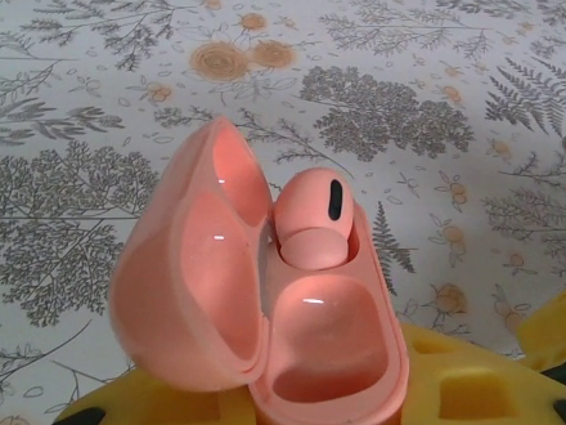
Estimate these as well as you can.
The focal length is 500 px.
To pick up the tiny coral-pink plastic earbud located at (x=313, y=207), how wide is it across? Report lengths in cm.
About 1.4 cm, judging by the image.
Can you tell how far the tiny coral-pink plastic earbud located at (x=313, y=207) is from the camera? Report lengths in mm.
It's about 88 mm away.
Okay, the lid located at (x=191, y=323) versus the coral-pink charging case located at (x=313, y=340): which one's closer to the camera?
The lid, I think.
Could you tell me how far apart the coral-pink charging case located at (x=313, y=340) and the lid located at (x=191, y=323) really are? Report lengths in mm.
Estimated: 26 mm.
